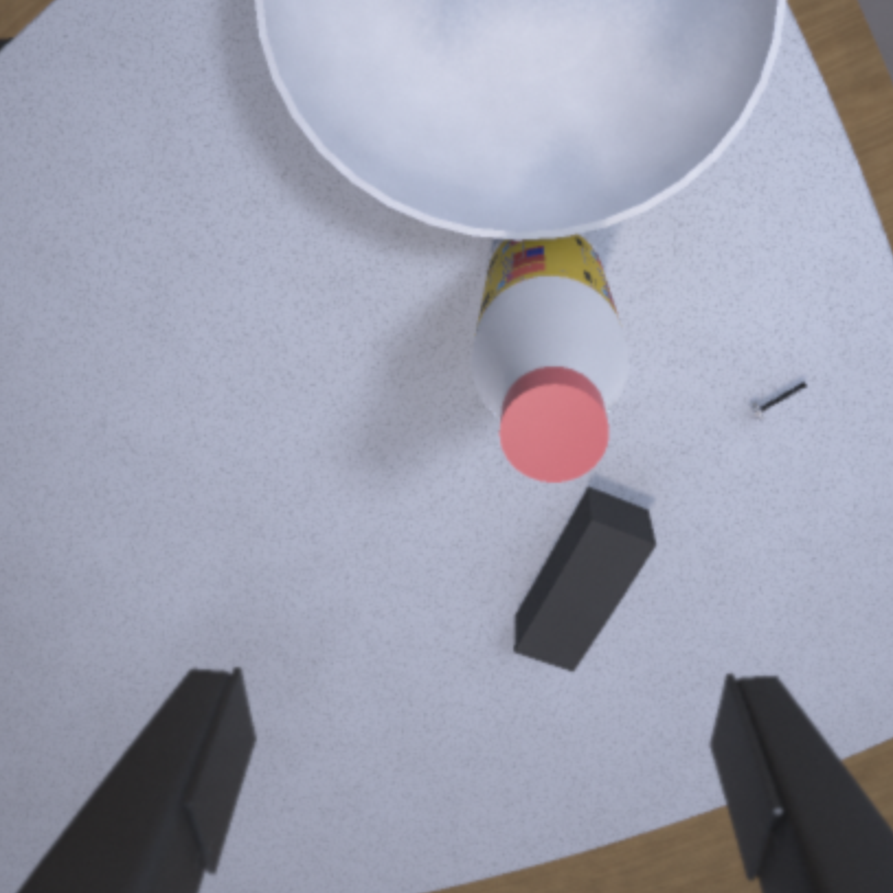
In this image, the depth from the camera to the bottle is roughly 24 centimeters.
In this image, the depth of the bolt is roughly 39 centimeters.
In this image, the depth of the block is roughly 41 centimeters.
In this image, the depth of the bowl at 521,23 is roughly 32 centimeters.
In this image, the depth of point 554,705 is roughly 49 centimeters.
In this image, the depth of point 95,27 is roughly 32 centimeters.
